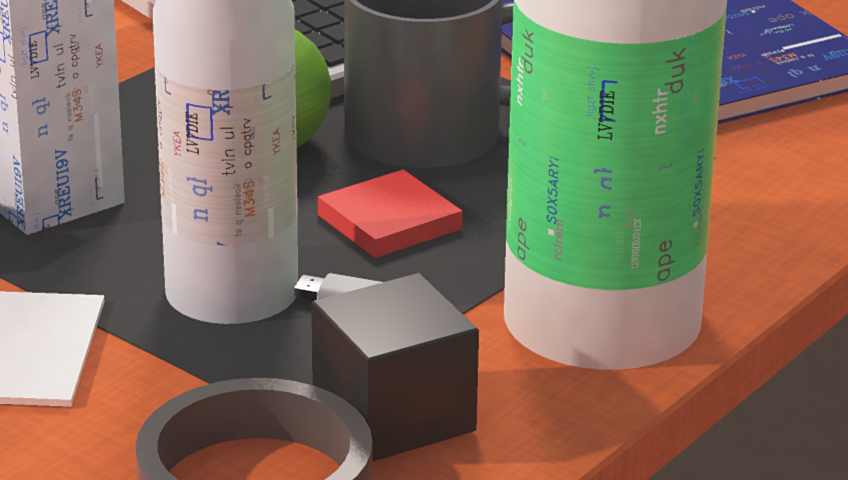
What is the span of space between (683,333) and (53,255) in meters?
0.294

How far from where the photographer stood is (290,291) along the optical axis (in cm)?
112.2

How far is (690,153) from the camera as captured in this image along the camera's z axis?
1044 millimetres

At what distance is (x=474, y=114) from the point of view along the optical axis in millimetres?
1235

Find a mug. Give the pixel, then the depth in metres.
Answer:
(423,79), 1.215 metres

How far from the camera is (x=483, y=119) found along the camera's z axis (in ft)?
4.075

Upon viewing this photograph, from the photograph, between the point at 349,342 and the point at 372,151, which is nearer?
the point at 349,342

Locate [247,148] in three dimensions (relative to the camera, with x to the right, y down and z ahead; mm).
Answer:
(-75, -39, 1069)

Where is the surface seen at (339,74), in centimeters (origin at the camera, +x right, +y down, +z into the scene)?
(-4.4, -8.5, 129.8)

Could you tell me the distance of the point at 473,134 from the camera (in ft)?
4.070

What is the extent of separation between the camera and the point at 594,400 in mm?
1062

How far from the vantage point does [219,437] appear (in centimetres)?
103.0

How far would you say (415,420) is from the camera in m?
1.019

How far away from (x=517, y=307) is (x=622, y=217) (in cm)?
7.6

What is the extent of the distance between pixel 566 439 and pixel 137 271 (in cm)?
23.0

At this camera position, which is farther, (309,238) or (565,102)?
(309,238)

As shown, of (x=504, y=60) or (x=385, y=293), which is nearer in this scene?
(x=385, y=293)

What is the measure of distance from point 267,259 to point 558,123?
0.152 metres
